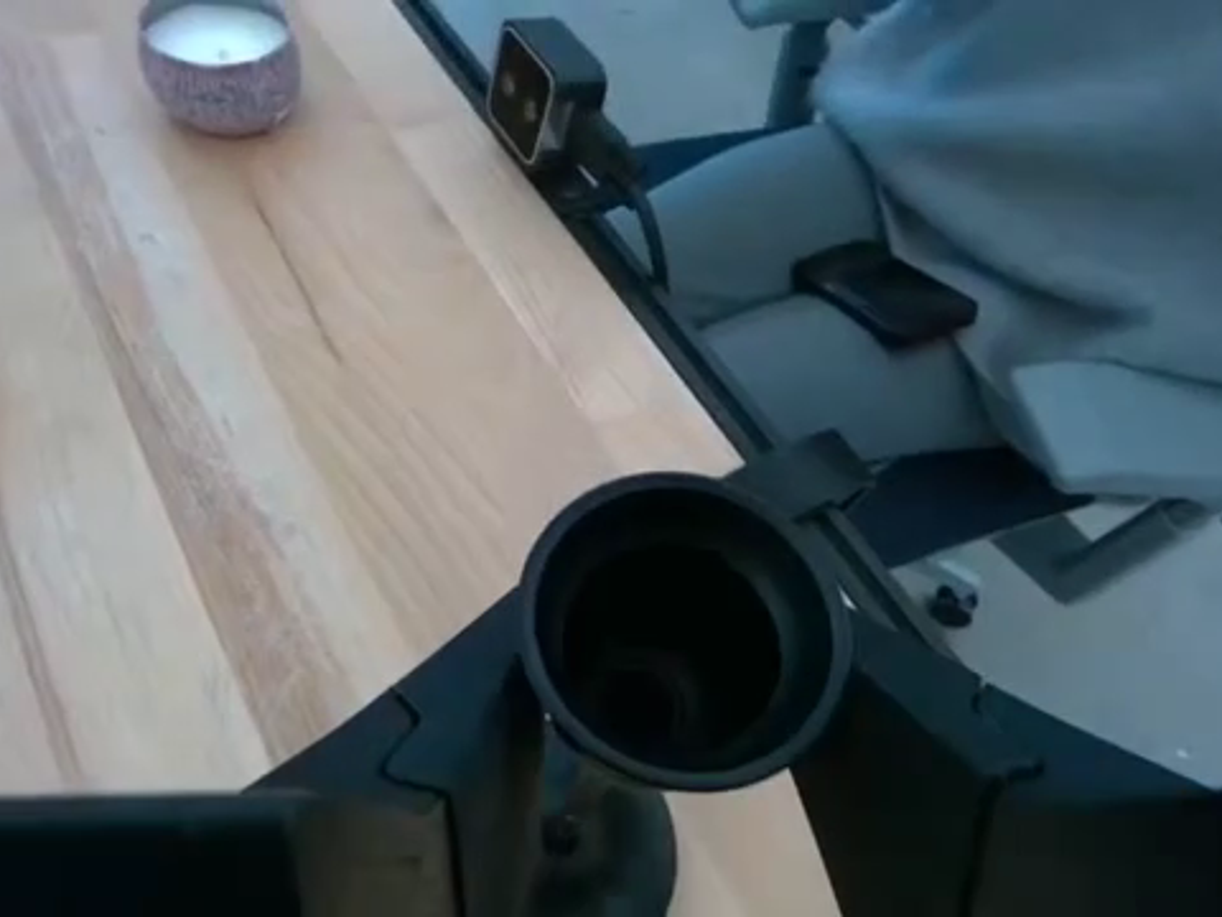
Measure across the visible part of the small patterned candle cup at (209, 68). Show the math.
Real size ≈ 6.1 cm
Edges: (141, 68), (299, 68)
Size in pixels = 299 - 141 = 158 px
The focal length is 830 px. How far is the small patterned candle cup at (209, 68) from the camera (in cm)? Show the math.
Depth = focal length * real size / size in pixels = 830 * 6.1 / 158 = 32.0 cm
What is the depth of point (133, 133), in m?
0.337
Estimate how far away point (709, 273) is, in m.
0.701
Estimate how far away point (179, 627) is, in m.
0.238
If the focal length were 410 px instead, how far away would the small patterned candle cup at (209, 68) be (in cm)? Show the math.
Depth = focal length * real size / size in pixels = 410 * 6.1 / 158 = 15.8 cm
